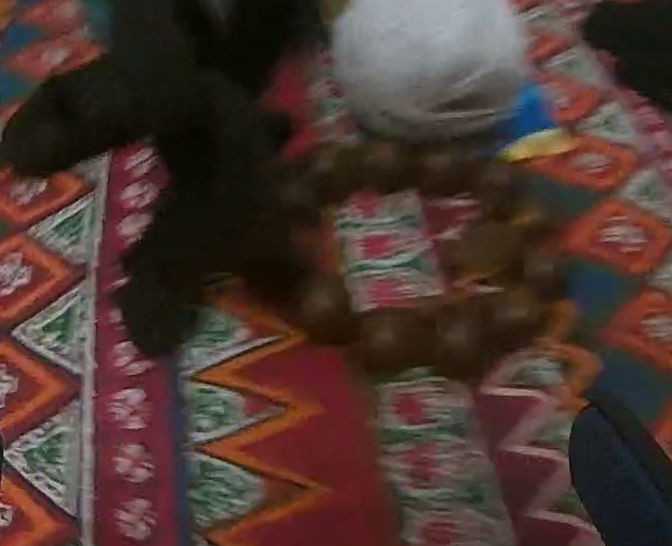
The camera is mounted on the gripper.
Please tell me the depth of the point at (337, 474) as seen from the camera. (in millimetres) 167 millimetres
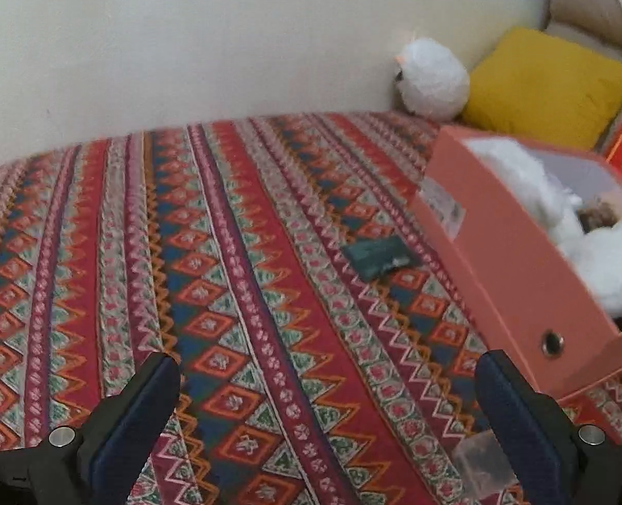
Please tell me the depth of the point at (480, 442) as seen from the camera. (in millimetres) 240 millimetres
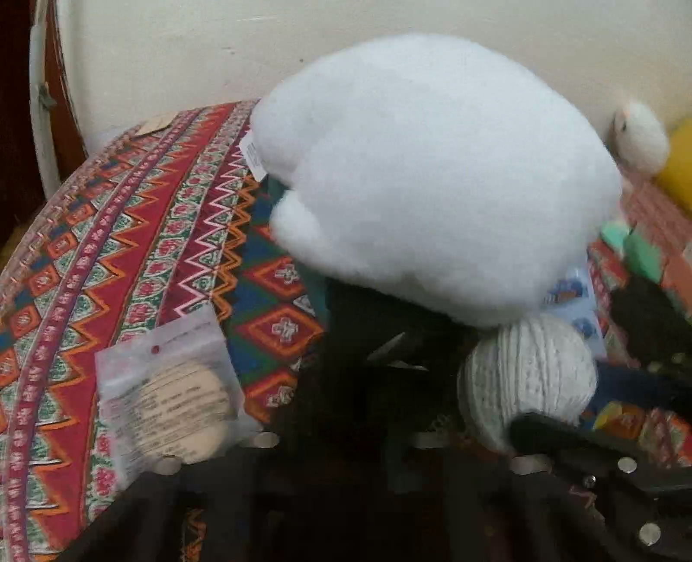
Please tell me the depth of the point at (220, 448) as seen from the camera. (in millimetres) 121 millimetres
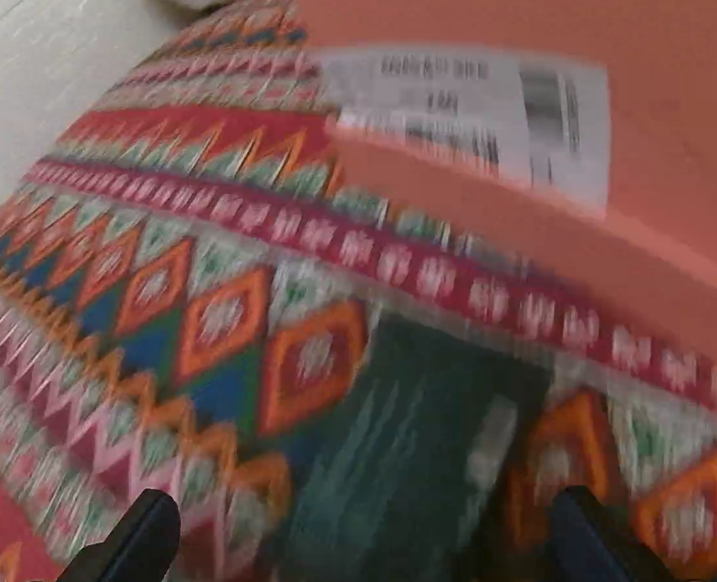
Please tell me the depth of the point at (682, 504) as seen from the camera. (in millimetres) 87 millimetres
